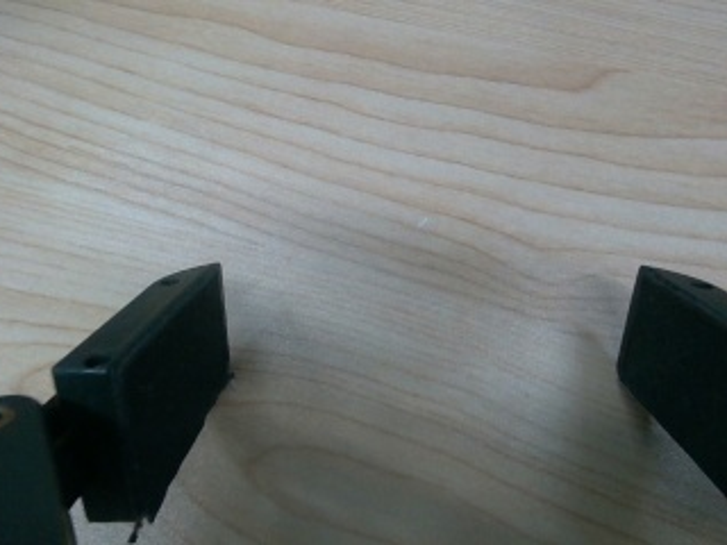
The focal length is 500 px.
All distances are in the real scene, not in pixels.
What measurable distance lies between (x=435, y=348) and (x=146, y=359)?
0.058m

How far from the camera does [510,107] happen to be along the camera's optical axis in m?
0.134

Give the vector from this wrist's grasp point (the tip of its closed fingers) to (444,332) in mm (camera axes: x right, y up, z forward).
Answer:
(6, -6, -7)

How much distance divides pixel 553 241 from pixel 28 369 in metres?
0.118

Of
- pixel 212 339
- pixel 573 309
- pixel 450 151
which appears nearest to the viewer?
pixel 212 339

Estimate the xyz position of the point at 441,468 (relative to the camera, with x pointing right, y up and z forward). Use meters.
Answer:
(0.015, -0.037, 0.093)

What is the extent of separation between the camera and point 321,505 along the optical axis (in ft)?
0.300

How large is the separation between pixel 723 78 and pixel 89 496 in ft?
0.584

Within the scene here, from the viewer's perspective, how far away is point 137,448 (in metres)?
0.065

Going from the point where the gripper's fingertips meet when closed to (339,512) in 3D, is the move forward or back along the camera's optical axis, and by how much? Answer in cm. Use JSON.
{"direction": "back", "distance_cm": 2.1}

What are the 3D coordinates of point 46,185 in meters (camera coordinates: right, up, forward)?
(-0.080, 0.022, 0.126)

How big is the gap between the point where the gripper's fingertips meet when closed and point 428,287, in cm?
0.5

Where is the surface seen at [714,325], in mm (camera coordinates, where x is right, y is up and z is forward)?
(50, -8, 69)

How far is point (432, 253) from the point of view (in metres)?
0.114

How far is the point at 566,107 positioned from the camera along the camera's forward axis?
0.133 metres

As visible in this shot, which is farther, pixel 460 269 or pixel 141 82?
pixel 141 82

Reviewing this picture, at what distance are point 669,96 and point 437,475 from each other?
0.394ft

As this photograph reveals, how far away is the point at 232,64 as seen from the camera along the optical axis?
0.144 metres

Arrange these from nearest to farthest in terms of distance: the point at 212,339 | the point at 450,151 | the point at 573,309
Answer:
the point at 212,339
the point at 573,309
the point at 450,151

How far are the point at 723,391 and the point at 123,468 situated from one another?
3.22 inches

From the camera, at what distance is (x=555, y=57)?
14.2 centimetres

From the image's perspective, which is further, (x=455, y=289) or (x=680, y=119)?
(x=680, y=119)

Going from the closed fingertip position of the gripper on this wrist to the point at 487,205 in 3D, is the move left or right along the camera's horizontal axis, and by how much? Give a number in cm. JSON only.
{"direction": "right", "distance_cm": 1.9}

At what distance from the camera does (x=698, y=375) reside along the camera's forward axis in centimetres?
7.1

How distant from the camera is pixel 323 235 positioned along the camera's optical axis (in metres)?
0.117

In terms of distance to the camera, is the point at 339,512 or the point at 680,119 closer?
the point at 339,512

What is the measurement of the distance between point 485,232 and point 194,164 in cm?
7.5
